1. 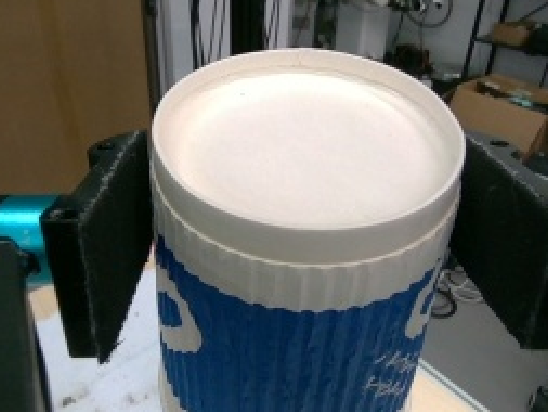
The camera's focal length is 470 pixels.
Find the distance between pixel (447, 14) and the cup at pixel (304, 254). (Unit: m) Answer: 3.57
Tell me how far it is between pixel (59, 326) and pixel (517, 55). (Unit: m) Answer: 3.24
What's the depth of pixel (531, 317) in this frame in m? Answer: 0.08
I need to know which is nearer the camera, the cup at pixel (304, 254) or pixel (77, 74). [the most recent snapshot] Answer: cup at pixel (304, 254)
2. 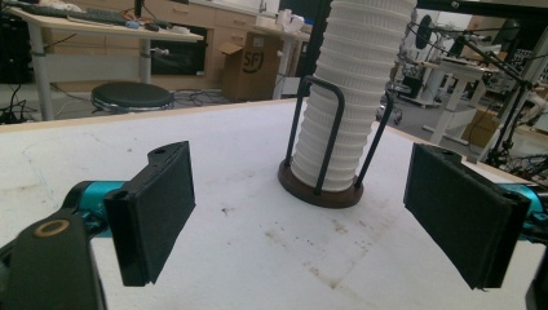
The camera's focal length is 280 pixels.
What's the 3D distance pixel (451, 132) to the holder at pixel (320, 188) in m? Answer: 3.35
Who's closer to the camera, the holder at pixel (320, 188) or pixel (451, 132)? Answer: holder at pixel (320, 188)
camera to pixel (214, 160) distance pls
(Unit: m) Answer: 0.35
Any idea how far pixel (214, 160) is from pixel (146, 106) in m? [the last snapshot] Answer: 0.88
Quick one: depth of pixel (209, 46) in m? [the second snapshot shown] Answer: 2.73
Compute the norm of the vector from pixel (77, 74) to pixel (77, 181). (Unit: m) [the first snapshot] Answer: 0.47
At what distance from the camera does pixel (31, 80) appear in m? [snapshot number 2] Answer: 1.96
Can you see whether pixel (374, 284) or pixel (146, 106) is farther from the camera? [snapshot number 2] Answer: pixel (146, 106)
